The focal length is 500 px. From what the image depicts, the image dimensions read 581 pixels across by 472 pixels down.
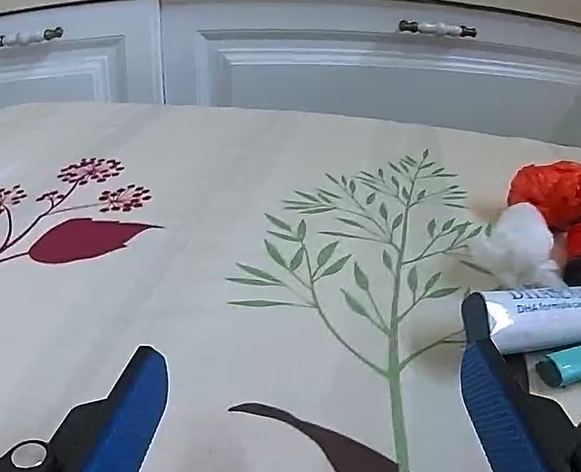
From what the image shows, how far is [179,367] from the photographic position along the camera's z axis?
0.679ft

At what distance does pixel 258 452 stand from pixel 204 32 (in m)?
0.61

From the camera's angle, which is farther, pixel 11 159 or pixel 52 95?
pixel 52 95

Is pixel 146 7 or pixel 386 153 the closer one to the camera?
pixel 386 153

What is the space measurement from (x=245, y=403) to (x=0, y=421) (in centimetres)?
10.5

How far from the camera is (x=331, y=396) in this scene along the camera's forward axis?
19.6 cm

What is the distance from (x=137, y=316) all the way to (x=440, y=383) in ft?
0.47

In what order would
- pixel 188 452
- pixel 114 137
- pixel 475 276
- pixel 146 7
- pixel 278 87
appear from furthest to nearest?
pixel 278 87 > pixel 146 7 > pixel 114 137 > pixel 475 276 > pixel 188 452

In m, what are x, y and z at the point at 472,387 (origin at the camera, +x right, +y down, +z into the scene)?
(0.043, 0.036, 0.109)

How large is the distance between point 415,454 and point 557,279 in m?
0.14

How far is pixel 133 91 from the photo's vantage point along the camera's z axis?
67.5 cm

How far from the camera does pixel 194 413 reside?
0.18 meters

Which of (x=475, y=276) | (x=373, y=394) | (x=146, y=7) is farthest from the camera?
(x=146, y=7)

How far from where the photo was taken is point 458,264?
277 millimetres

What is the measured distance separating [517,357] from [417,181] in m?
0.20

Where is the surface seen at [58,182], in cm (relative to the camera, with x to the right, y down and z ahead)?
(-18.5, -4.2, 36.8)

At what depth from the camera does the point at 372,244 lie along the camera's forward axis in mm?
297

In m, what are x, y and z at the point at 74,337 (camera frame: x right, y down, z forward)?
(-0.103, 0.048, 0.219)

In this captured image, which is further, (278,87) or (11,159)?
(278,87)

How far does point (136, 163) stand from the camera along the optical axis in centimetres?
39.8

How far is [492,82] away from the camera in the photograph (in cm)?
71.7

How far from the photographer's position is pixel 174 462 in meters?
0.17

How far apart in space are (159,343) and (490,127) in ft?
2.30
